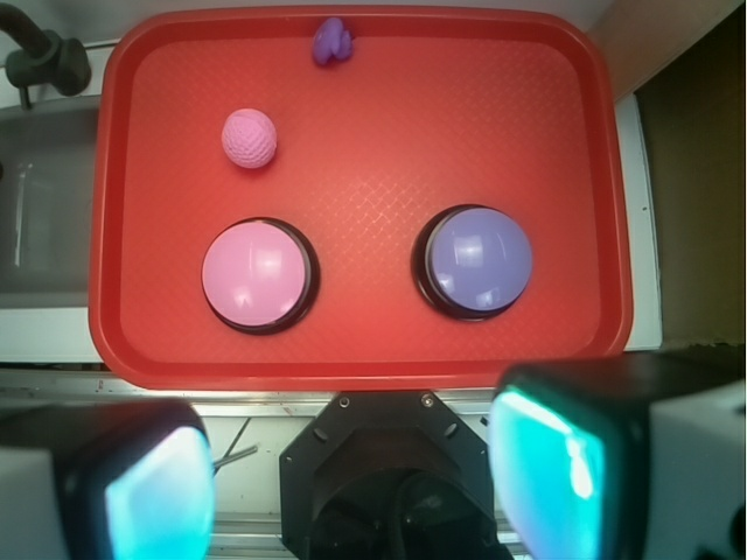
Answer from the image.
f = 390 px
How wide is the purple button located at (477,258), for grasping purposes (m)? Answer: 0.077 m
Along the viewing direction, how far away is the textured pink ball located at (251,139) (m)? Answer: 0.279 m
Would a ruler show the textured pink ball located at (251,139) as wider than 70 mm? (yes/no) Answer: no
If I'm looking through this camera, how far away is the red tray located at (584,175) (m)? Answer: 0.307 m
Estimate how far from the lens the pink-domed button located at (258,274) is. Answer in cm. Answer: 26.6 cm
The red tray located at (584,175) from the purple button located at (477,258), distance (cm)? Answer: 13.0 cm
